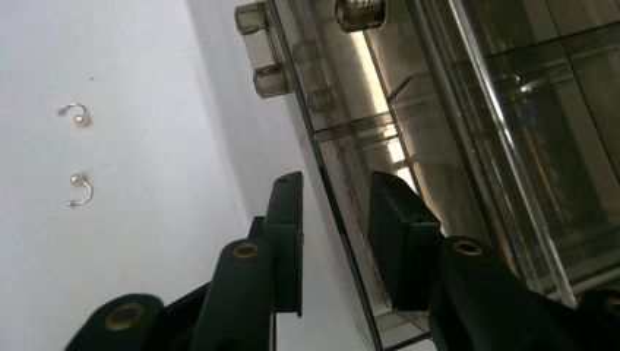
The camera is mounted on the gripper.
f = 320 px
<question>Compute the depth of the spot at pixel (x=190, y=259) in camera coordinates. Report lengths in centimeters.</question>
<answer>15.4 centimeters</answer>
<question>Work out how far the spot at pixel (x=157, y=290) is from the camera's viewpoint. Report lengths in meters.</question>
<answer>0.151 meters</answer>
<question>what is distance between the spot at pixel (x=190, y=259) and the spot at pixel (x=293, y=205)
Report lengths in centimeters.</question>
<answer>9.4 centimeters</answer>
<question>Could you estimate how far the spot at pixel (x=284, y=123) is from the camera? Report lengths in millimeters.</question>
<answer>167 millimeters</answer>
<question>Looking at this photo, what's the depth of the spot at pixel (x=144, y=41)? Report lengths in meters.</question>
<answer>0.165 meters</answer>
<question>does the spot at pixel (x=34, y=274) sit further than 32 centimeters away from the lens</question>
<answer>No</answer>
